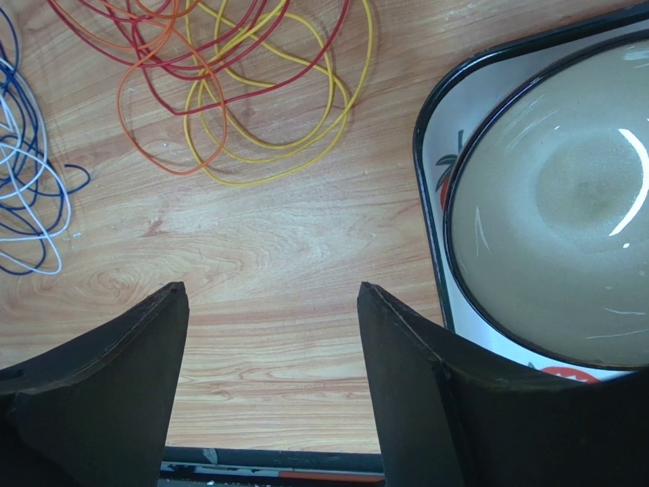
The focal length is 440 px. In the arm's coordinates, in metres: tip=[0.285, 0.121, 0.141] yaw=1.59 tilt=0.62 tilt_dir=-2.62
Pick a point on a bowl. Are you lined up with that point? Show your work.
Bowl: at (577, 212)
Spot straight below the gripper: (342, 201)
Error right in the picture ≈ 0.118 m
Error up in the picture ≈ 0.007 m, after correcting for the viewing angle (in raw pixels, the point is below the landing spot)
Picture right, in the arm's axes = (cos(yaw), sin(yaw)) = (cos(1.59), sin(1.59)) = (-0.019, 1.000)
Picture up, in the arm's axes = (-sin(yaw), cos(yaw)) = (-1.000, -0.019)
Move = error right × picture right + error up × picture up = 0.118 × (-0.019, 1.000) + 0.007 × (-1.000, -0.019) = (-0.009, 0.118) m
New position = tip + move = (0.285, 0.121) + (-0.009, 0.118) = (0.276, 0.239) m
Distance to move = √((-0.009)² + 0.118²) = 0.118 m
Lined up (within 0.02 m)? 0.118 ≥ 0.02, so no
